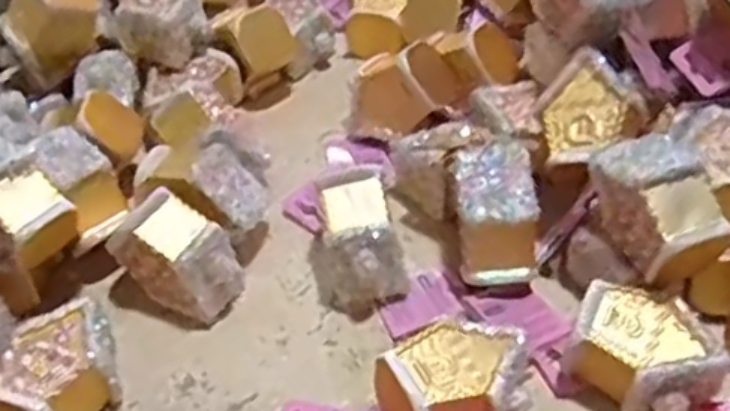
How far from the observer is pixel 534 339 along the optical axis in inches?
21.06

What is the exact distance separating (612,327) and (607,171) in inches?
3.59

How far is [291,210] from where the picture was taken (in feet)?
2.106

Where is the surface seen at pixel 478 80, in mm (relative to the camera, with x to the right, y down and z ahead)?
(85, -93, 668)

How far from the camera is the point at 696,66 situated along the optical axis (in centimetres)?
59.1

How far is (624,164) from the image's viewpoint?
51.0 cm

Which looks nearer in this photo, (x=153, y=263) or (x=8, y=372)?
(x=8, y=372)

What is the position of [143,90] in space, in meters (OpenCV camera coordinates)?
(-0.176, -0.090, 0.700)

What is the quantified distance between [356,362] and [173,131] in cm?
21.8

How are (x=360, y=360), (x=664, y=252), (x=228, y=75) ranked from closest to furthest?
1. (x=664, y=252)
2. (x=360, y=360)
3. (x=228, y=75)

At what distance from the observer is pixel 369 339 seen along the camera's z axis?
1.827ft

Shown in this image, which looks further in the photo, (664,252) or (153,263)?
(153,263)

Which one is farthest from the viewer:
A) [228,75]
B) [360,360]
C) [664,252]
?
[228,75]

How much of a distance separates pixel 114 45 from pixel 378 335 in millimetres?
351

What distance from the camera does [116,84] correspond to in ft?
2.231

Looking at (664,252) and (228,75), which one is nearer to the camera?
(664,252)

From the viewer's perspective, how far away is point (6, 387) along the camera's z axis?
1.616ft

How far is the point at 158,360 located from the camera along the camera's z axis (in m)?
0.554

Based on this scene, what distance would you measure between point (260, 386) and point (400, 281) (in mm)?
110

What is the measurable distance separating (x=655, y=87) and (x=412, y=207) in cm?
18.4

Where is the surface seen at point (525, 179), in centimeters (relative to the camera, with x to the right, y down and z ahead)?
(9.9, -1.6, 54.7)

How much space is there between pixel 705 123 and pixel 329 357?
0.276m

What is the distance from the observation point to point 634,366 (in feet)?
1.557
